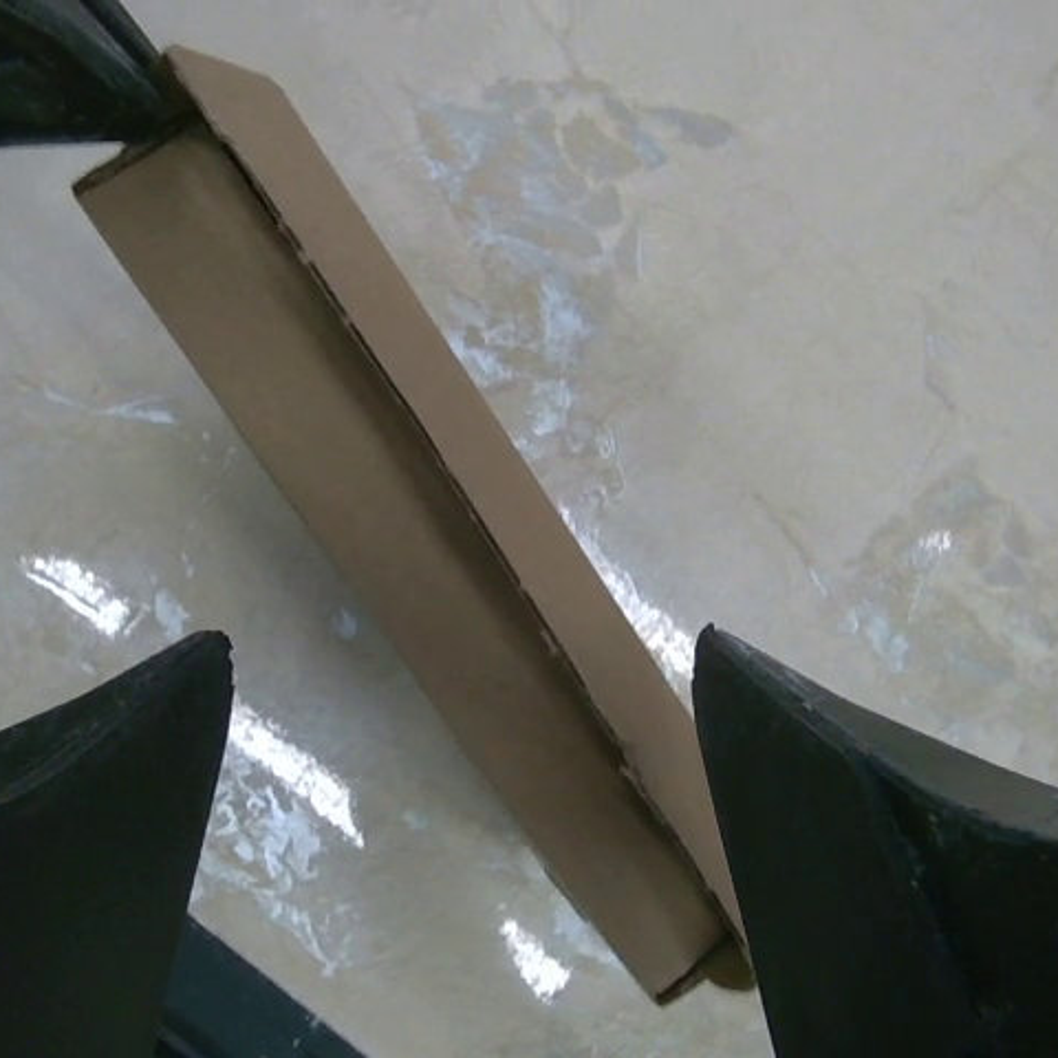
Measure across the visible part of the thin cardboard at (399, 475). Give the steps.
Real size ≈ 19.9 cm
Endpoints: (172, 134), (713, 945)
Apparent size = √((713 − 172)² + (945 − 134)²) = 975 px
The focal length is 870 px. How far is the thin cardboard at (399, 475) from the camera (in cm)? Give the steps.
Depth = focal length × real size ÷ apparent size = 870 × 19.9 ÷ 975 = 17.8 cm
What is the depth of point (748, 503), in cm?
31.1
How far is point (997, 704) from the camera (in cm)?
31.4
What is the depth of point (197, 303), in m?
0.170
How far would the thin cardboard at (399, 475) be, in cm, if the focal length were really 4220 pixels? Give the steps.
Depth = focal length × real size ÷ apparent size = 4220 × 19.9 ÷ 975 = 86.1 cm
